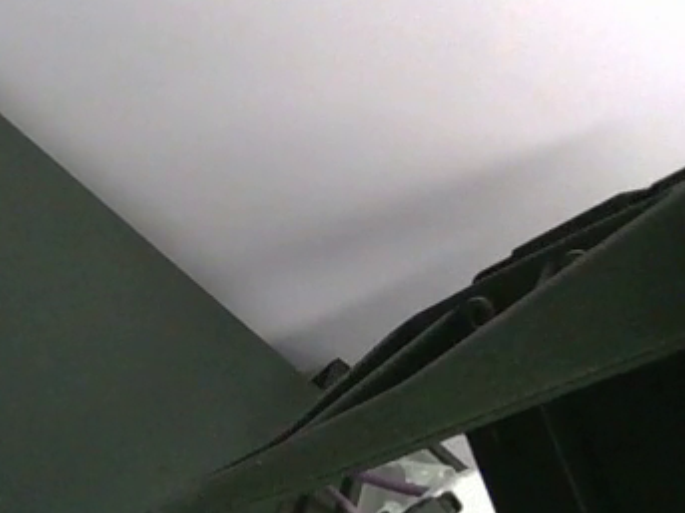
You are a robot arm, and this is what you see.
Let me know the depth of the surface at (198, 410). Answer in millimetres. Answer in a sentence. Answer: The surface at (198, 410) has a depth from the camera of 604 mm.
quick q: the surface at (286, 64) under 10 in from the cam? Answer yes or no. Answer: no
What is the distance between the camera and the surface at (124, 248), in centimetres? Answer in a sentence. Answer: From the lens, the surface at (124, 248) is about 67.6 cm away.
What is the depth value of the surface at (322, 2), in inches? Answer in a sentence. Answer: The distance between the lens and the surface at (322, 2) is 25.2 in.
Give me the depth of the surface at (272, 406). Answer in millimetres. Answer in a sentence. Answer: The surface at (272, 406) is at a depth of 668 mm.
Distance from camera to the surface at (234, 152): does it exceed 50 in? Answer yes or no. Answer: no
